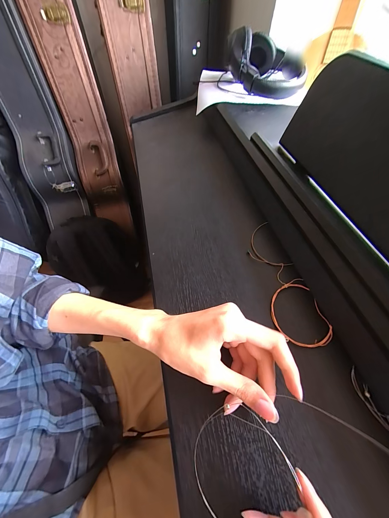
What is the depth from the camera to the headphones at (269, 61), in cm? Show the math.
Opposite edges: (227, 66), (306, 67)
Real span parallel to the image plane ≈ 18.3 cm
Apparent span = sqrt((306 - 227)^2 + (67 - 66)^2) = 79 px
Focal length ≈ 210 px
Depth = focal length * real span / apparent span = 210 * 18.3 / 79 = 48.6 cm
